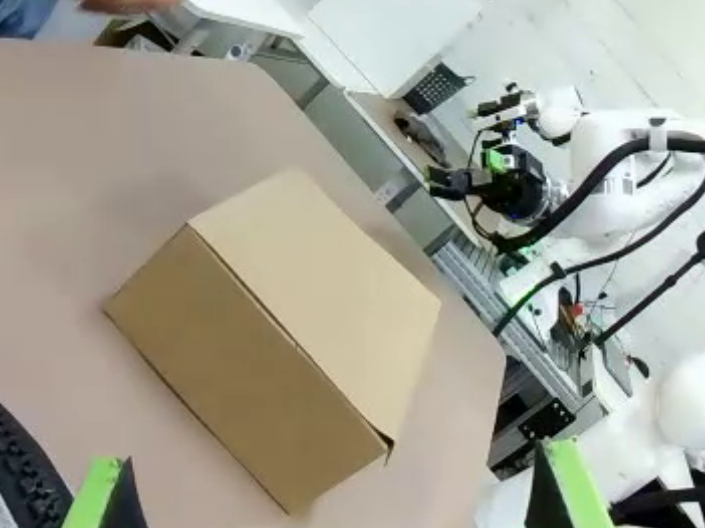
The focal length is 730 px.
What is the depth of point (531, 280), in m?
1.958
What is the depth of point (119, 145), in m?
0.606
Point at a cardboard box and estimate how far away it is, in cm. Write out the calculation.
Pixel: (270, 312)
Endpoints: (188, 223), (395, 439)
Size in the image = √((395 - 188)² + (439 - 223)²) = 299 px
Physical size ≈ 17.7 cm
Depth = focal length · physical size / size in the image = 730 · 17.7 / 299 = 43.2 cm
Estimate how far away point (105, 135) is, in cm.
60.1
